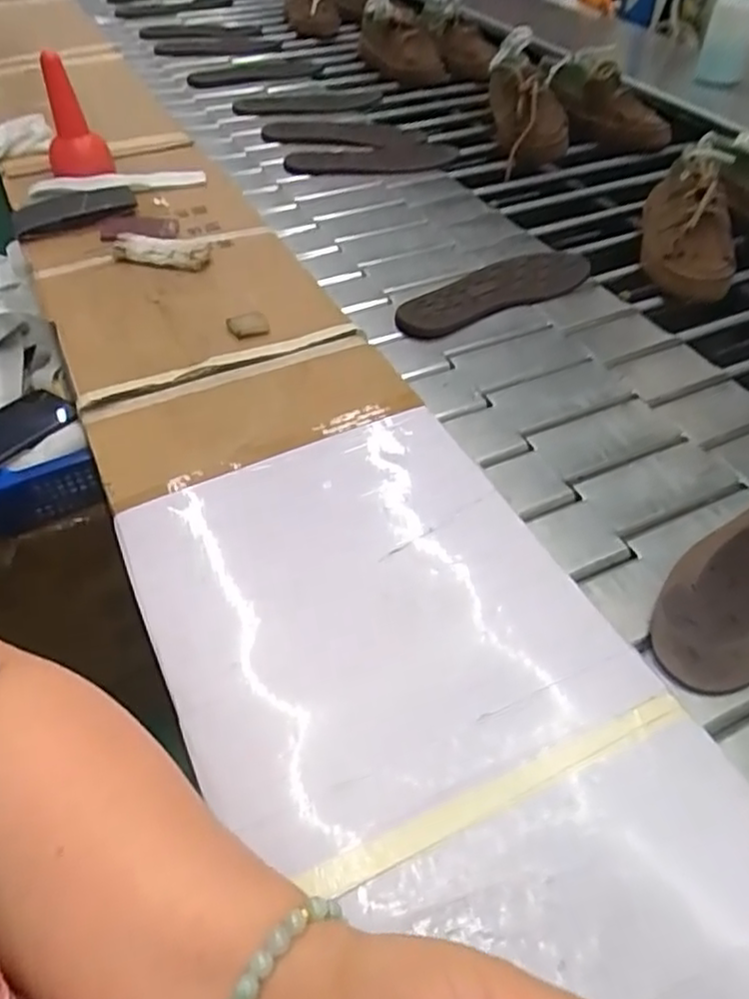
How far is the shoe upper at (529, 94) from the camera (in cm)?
103.3
